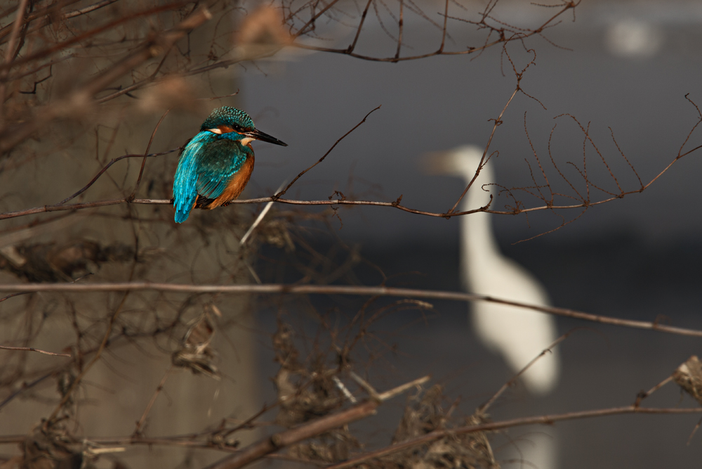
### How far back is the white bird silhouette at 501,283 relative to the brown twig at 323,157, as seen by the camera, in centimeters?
190

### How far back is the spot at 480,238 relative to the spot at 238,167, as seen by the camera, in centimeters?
181

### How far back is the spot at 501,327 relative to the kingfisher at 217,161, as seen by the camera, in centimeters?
201

